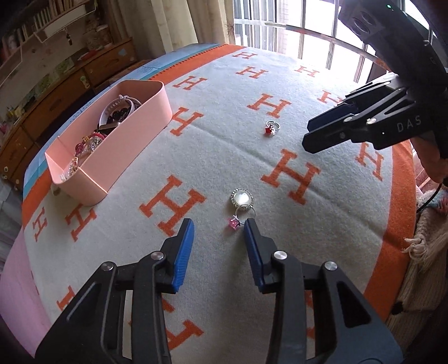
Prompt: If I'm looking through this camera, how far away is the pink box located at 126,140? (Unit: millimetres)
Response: ~161 millimetres.

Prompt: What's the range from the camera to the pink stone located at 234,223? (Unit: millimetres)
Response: ~129 millimetres.

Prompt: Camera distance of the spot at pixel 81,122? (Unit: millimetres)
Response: ~192 millimetres.

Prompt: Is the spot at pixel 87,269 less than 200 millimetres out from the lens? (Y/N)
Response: Y.

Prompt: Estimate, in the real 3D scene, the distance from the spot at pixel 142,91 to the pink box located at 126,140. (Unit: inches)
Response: ~4.2 inches.

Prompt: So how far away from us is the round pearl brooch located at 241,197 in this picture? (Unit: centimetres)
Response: ~13.9 centimetres.

